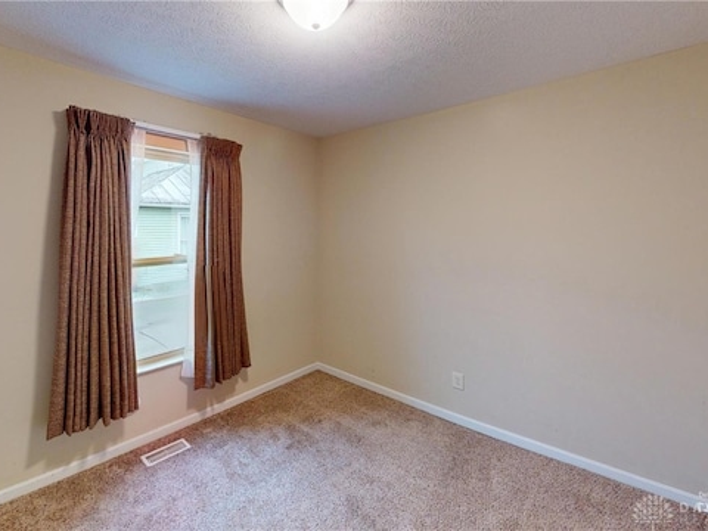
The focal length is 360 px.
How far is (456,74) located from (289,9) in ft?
3.61

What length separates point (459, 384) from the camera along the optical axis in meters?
2.69

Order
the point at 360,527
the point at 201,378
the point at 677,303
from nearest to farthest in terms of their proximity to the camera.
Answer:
the point at 360,527, the point at 677,303, the point at 201,378

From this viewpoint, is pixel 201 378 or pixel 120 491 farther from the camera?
pixel 201 378

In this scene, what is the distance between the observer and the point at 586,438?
2250 mm

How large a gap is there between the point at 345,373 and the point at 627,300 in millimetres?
2099

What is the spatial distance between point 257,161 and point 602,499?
2945 millimetres

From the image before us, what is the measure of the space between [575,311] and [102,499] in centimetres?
274

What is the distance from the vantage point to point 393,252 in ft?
9.82

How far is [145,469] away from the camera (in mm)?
1937

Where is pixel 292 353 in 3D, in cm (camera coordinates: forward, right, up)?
(326, -58, -80)

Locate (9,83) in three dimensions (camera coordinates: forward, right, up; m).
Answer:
(1.55, -1.65, 0.87)

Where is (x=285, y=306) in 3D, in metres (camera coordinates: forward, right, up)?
(3.16, -0.63, -0.36)

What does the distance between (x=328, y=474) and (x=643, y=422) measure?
1679 mm

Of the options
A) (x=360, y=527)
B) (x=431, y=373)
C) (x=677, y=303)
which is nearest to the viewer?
(x=360, y=527)

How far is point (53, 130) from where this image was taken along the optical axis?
1700mm

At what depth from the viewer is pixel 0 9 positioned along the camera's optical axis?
128cm

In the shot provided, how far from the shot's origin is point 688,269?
1969mm

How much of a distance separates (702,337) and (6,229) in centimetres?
339

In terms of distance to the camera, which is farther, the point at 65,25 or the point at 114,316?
the point at 114,316

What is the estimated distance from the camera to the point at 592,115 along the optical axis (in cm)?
215

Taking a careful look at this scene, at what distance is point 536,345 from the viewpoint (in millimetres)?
2392

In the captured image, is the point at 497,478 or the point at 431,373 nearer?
the point at 497,478
